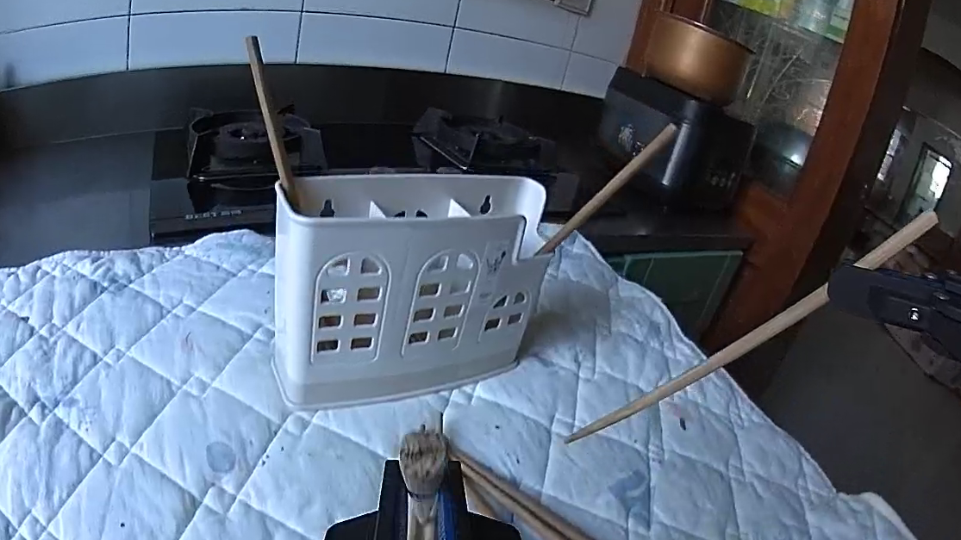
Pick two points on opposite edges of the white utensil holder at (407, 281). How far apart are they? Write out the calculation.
True size ≈ 15.5 cm
Edges: (409, 174), (414, 394)
Size in the image = √((414 − 409)² + (394 − 174)²) = 220 px
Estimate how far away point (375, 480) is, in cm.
31.8
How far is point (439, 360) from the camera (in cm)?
37.9
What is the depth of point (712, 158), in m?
0.868
